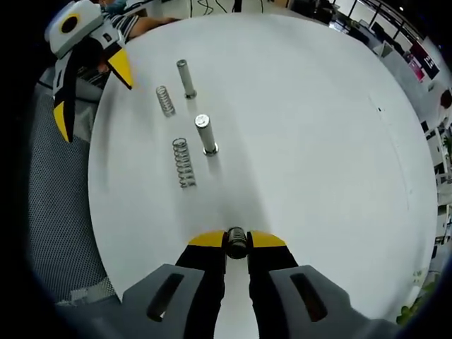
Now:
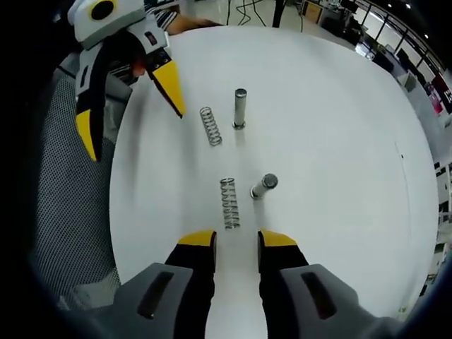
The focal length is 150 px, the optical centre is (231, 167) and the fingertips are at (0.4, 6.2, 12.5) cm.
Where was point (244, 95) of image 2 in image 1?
[185, 64]
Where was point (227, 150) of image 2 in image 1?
[179, 117]
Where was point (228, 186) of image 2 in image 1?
[181, 148]
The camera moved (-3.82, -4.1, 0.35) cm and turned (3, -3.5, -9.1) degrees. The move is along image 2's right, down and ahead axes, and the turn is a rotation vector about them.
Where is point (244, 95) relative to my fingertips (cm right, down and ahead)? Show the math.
Match in image 1: (185, 64)
Lens distortion: too large to triangulate
Estimated depth ≈ 13.1 cm
Right of the camera ≈ 1.3 cm
Down from the camera ≈ -6.9 cm
From the fingertips = (right, down, depth) - fingertips = (1.3, -6.9, 13.1) - (0.4, 6.2, 12.5) = (0.9, -13.1, 0.6) cm
Between the fingers? no
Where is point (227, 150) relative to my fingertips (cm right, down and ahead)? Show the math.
Match in image 1: (179, 117)
Lens distortion: too large to triangulate
Estimated depth ≈ 17.5 cm
Right of the camera = (x - centre x) × depth / focal length = (227 - 231) × 17.5 / 150 = -0.5 cm
Down from the camera = (y - centre y) × depth / focal length = (150 - 167) × 17.5 / 150 = -2.0 cm
From the fingertips = (right, down, depth) - fingertips = (-0.5, -2.0, 17.5) - (0.4, 6.2, 12.5) = (-0.9, -8.2, 5.0) cm
Between the fingers? no
